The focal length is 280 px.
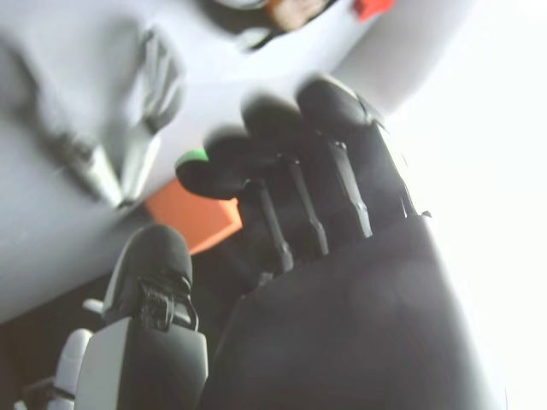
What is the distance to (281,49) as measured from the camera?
0.266m

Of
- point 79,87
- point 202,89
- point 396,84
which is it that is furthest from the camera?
point 396,84

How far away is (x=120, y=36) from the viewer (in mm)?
159

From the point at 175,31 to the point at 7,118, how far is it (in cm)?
11.3

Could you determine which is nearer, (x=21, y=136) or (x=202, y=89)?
(x=21, y=136)

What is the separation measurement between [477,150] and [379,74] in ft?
0.524

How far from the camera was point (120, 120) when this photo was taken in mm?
224

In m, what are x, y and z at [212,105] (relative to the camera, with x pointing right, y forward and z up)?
(-0.081, 0.285, 0.114)

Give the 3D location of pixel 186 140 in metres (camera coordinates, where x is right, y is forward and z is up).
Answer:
(-0.120, 0.320, 0.088)

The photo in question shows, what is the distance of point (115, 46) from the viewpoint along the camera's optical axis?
16.4 cm

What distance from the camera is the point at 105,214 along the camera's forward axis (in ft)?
1.249

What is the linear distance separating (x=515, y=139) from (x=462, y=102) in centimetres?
7.8

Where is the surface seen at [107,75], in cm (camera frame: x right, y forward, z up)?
(-11.9, 17.8, 9.2)

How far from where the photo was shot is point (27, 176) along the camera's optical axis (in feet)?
0.727

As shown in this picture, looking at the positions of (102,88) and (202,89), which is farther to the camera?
(202,89)

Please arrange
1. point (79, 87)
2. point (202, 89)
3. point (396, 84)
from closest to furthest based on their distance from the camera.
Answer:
1. point (79, 87)
2. point (202, 89)
3. point (396, 84)

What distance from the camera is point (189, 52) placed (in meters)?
0.202

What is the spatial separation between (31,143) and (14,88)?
0.057m

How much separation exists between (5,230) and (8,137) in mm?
154

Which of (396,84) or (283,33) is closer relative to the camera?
(283,33)

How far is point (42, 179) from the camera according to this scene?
0.778 ft

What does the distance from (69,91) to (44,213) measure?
18.5 cm

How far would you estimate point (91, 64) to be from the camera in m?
0.165
